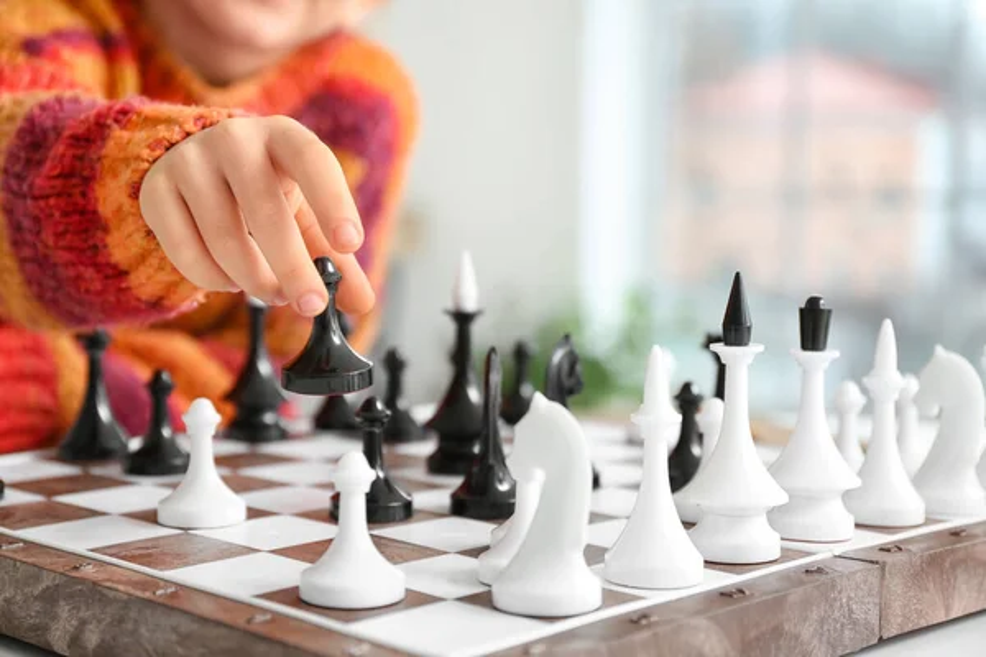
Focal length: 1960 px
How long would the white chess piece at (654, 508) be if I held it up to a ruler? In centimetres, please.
7.6 centimetres.
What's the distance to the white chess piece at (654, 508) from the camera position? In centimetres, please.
I'd estimate 62.9 centimetres.
